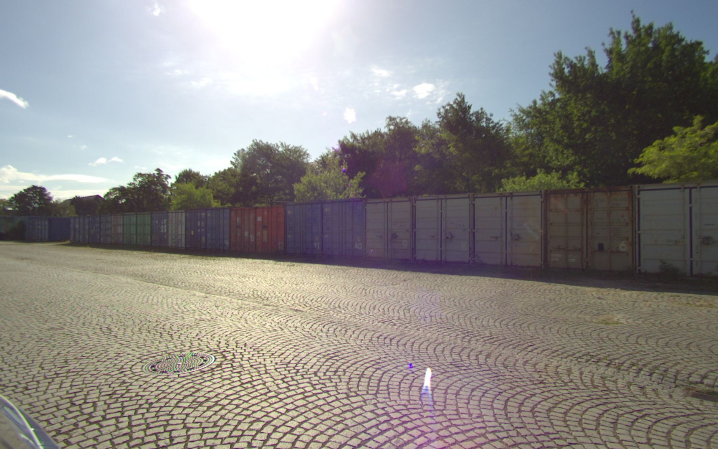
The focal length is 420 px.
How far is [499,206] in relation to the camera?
46.5 feet

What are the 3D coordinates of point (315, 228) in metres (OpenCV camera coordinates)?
(-2.04, 0.19, 19.70)

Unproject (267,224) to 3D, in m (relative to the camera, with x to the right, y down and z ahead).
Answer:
(-4.82, 0.00, 21.86)

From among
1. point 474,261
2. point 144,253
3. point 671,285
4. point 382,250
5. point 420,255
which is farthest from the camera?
point 144,253

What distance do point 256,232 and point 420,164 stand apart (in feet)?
79.5

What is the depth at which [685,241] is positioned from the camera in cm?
1098

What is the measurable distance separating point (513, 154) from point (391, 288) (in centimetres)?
2766

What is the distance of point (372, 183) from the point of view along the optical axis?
150 ft

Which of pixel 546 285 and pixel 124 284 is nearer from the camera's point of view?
pixel 546 285

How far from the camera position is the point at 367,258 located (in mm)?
17478

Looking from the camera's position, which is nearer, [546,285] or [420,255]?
[546,285]

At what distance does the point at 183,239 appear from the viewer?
2750 centimetres

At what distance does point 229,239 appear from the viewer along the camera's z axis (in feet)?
79.0

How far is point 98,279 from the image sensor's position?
12.4m

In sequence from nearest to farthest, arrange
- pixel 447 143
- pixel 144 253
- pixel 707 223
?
pixel 707 223 → pixel 144 253 → pixel 447 143

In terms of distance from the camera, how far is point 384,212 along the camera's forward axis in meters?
17.2

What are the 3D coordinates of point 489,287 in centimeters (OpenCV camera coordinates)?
(313, 147, 999)

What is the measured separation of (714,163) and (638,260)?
6486 mm

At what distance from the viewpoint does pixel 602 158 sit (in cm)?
2725

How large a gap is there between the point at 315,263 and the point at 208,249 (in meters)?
11.1

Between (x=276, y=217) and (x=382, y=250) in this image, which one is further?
(x=276, y=217)

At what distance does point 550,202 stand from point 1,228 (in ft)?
245

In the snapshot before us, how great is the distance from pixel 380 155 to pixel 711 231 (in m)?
35.9
